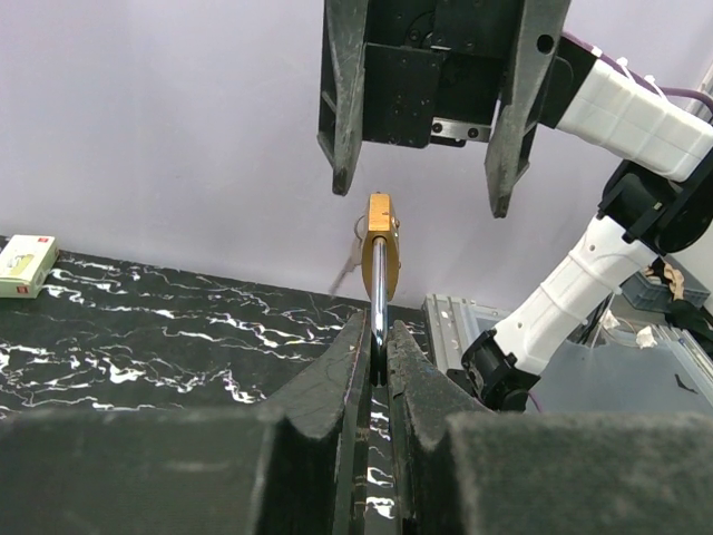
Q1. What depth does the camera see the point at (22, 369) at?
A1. 59.9 cm

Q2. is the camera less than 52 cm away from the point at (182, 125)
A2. nope

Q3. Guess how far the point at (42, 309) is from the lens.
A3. 68.6 cm

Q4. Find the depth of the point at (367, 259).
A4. 16.4 cm

